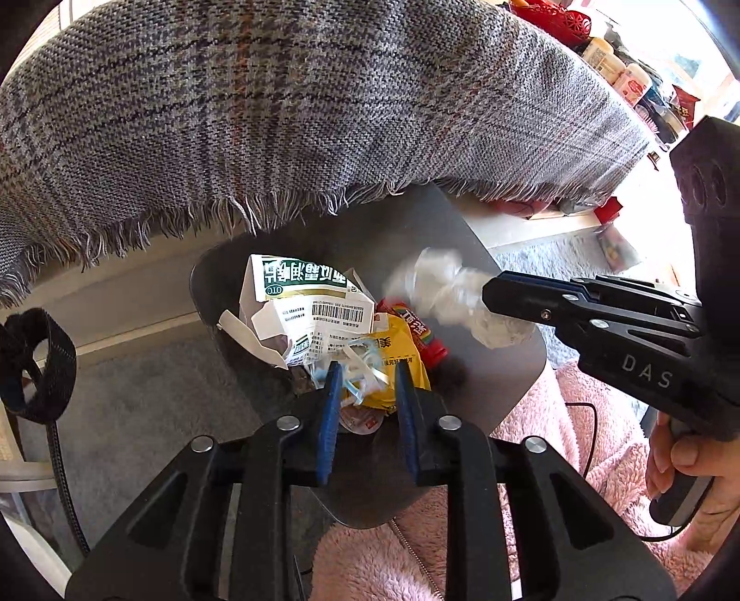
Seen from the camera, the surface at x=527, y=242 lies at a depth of 53.4 centimetres.
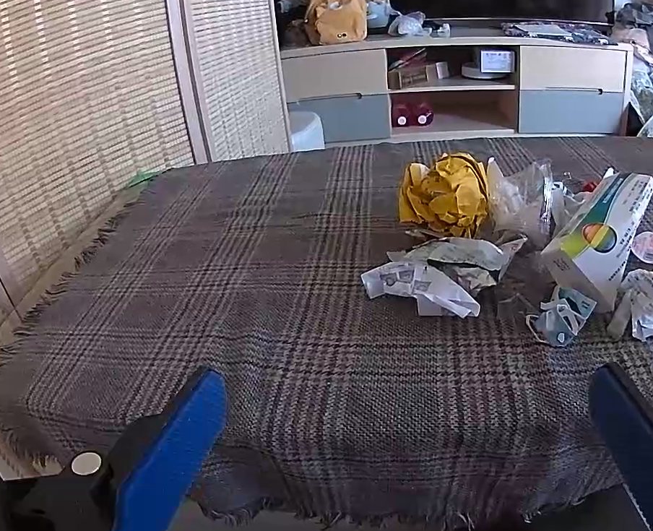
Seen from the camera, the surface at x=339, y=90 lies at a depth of 161.5 centimetres.
